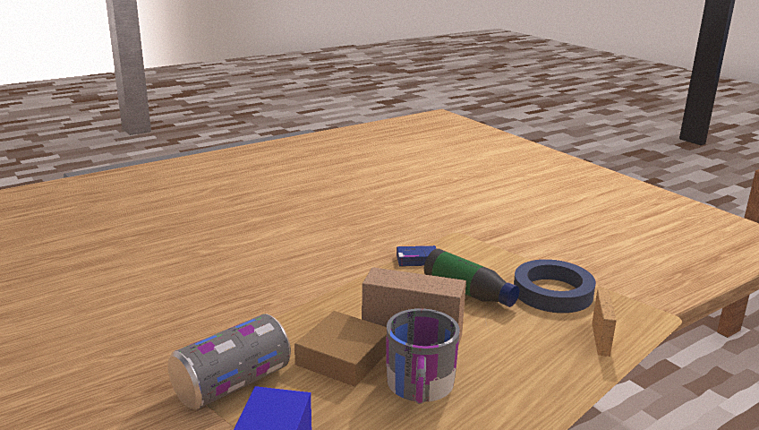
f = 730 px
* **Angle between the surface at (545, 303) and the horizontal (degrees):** 90
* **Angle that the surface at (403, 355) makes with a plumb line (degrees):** 0
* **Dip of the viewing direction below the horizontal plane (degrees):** 24
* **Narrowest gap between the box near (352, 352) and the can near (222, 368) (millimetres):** 13
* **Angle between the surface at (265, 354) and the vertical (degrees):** 20
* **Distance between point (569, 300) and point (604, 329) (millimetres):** 102
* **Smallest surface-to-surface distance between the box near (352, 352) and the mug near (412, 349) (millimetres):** 18
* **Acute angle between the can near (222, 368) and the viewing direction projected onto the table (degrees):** 47
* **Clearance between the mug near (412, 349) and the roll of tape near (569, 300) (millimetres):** 192
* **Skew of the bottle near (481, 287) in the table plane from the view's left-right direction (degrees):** 43
